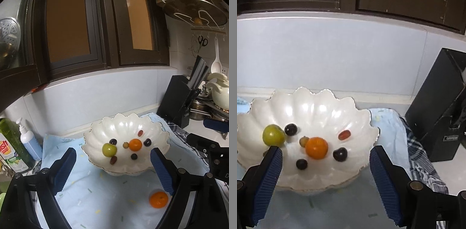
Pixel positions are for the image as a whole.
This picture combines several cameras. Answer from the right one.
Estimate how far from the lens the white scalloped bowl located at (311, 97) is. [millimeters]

451 millimeters

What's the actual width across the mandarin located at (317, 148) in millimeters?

44 millimeters

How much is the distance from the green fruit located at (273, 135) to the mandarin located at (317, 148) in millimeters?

87 millimeters

